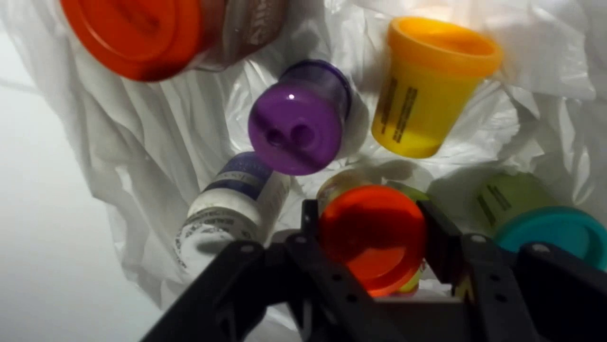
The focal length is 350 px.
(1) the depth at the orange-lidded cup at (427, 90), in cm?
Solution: 14.8
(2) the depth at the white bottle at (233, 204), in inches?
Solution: 7.0
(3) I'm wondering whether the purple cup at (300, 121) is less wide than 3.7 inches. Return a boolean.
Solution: True
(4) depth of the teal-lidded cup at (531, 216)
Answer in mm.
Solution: 164
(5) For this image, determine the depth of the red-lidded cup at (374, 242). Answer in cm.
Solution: 15.3
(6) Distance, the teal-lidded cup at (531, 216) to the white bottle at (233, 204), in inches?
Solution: 5.7
